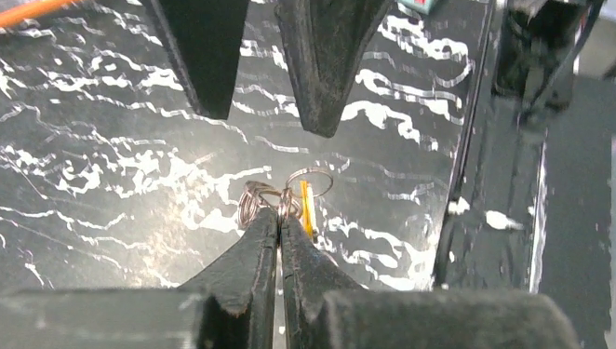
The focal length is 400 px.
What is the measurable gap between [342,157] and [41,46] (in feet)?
1.26

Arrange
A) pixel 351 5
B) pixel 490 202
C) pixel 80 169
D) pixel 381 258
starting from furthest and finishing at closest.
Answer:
1. pixel 80 169
2. pixel 490 202
3. pixel 381 258
4. pixel 351 5

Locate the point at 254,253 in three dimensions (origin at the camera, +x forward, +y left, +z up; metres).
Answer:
(0.096, 0.013, -0.019)

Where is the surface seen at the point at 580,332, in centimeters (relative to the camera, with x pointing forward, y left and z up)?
(30.1, -19.7, -11.5)

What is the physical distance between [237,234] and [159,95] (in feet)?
0.59

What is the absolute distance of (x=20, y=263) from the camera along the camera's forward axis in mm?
335

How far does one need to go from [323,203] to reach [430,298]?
32.1cm

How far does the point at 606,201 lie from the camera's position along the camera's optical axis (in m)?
0.35

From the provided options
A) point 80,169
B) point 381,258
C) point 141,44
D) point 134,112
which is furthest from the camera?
point 141,44

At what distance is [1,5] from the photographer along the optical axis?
1.590 ft

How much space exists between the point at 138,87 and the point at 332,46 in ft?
1.22

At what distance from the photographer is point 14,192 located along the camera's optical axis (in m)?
0.37

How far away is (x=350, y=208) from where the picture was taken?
0.35 m

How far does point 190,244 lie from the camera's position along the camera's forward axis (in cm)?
33.9

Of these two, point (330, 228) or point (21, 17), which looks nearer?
point (330, 228)

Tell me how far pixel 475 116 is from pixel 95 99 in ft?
1.27

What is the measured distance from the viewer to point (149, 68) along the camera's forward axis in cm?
43.2

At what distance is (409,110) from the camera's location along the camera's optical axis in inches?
15.61

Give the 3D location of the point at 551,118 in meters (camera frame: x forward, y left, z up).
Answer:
(0.387, -0.228, 0.052)

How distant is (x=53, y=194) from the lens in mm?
365

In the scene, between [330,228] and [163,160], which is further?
[163,160]

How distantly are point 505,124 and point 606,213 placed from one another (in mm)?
109

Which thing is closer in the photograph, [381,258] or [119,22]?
[381,258]
